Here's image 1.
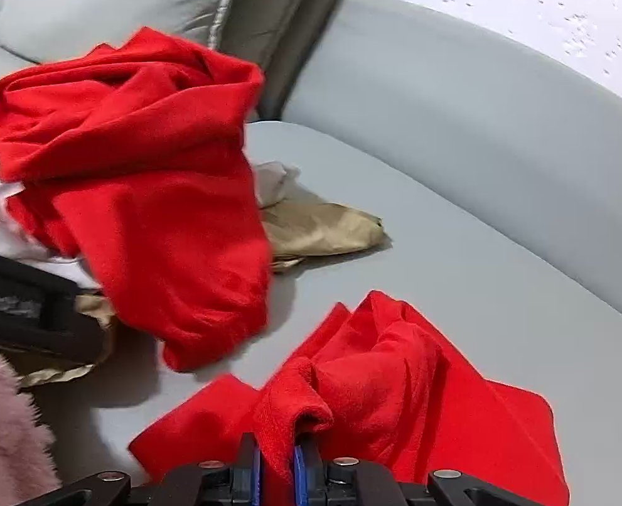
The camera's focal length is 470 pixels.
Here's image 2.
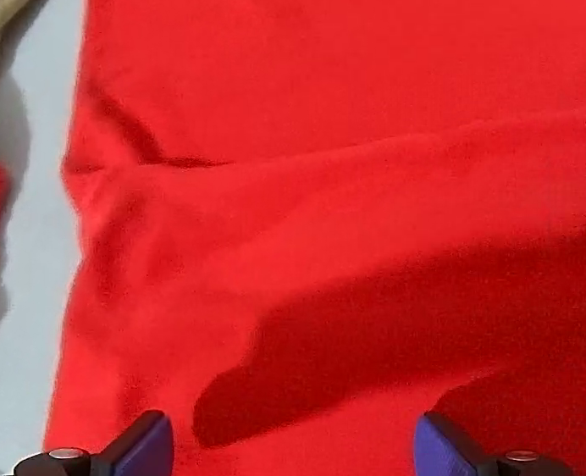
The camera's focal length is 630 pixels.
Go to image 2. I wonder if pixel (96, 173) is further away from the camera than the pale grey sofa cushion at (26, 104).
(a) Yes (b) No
b

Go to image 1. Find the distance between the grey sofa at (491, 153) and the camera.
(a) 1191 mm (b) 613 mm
b

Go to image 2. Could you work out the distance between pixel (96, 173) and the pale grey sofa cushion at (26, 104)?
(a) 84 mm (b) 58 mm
a

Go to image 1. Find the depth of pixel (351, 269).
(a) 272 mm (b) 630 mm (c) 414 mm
c

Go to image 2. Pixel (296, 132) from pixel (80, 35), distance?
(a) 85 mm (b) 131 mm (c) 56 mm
b

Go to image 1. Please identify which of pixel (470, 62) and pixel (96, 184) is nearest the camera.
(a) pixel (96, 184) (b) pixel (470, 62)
a

